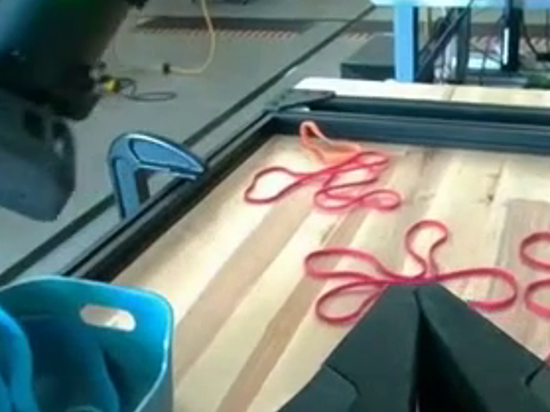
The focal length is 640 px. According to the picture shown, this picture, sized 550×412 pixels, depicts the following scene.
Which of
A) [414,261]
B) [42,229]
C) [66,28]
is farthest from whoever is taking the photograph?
[42,229]

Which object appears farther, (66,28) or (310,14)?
(310,14)

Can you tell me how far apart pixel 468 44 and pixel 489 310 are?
243.5 centimetres

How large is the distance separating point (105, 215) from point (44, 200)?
231.6cm

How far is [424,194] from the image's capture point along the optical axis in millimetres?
504

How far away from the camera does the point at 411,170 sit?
21.38 inches

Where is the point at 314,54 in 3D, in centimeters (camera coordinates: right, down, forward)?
(26.2, -96.8, 407.7)

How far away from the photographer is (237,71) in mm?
3882

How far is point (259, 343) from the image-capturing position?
0.369 m

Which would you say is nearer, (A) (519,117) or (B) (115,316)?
(B) (115,316)

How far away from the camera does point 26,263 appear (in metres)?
2.202

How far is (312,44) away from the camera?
168.69 inches

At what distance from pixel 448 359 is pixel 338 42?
436.5 cm

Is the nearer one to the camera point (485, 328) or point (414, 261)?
point (485, 328)

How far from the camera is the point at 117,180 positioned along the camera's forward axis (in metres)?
0.581

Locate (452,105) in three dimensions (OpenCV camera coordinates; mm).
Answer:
(177, -100, 617)

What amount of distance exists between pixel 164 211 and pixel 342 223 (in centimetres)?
13.7

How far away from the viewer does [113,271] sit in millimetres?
448

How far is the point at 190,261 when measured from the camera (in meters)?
0.456

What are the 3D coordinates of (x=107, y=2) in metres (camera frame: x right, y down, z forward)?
(-0.058, -0.072, 0.235)

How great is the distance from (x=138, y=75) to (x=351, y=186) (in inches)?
144.49

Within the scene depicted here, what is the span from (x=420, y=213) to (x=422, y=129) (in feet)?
0.448

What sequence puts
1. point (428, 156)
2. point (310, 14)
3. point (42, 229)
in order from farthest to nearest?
point (310, 14), point (42, 229), point (428, 156)
